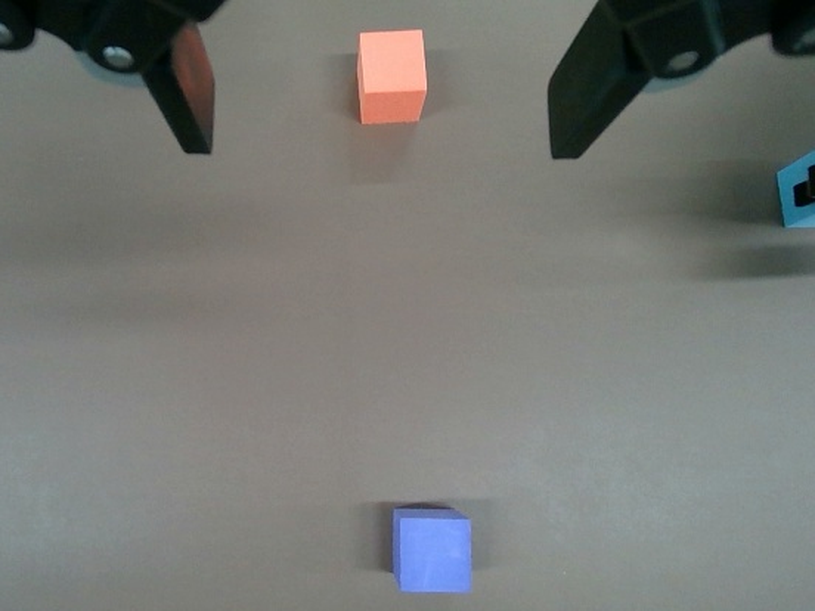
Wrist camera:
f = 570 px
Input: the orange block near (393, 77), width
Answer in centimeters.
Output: 6.5
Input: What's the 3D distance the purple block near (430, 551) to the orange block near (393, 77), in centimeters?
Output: 43.3
